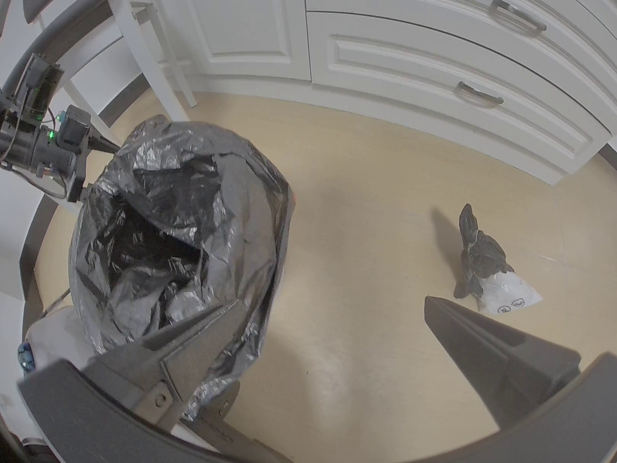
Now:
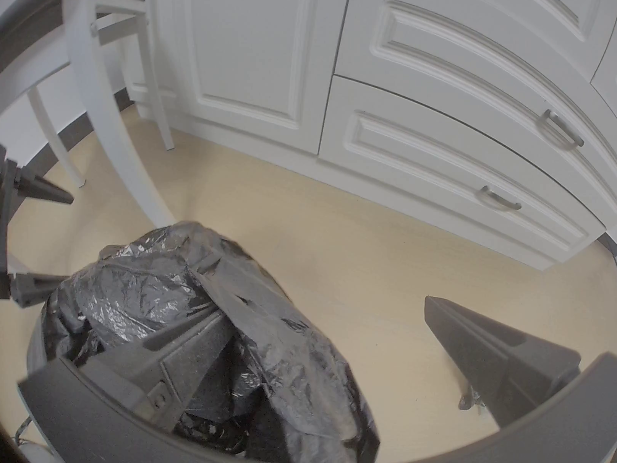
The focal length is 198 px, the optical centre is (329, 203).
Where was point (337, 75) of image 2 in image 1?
[309, 11]
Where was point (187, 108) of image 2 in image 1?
[201, 69]
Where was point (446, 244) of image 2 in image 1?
[439, 148]
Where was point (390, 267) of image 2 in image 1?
[381, 164]
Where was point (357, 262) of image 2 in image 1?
[351, 161]
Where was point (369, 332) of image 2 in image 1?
[361, 214]
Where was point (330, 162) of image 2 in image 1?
[323, 85]
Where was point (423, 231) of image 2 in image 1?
[416, 137]
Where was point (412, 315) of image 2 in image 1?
[403, 203]
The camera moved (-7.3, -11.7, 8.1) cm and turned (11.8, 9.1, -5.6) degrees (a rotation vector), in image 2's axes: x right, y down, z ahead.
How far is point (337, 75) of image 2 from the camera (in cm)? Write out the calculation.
In image 1: (309, 11)
Lens distortion: too large to triangulate
Depth by eye ≈ 29.7 cm
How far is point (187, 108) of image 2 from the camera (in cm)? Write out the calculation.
In image 1: (201, 69)
Lens distortion: too large to triangulate
Depth by eye ≈ 45.2 cm
